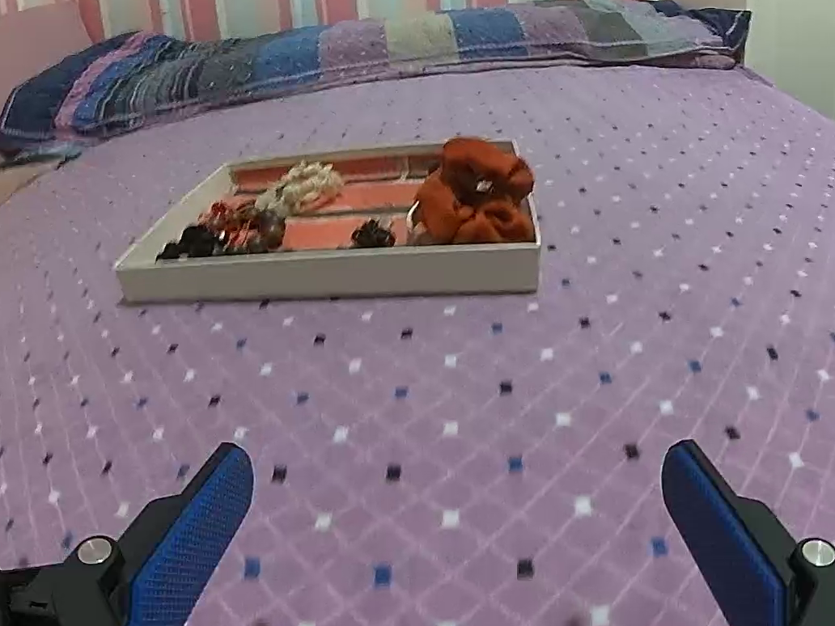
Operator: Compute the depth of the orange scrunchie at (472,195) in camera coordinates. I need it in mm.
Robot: Around 329 millimetres.
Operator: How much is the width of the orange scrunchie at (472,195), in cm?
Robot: Around 7.7 centimetres.
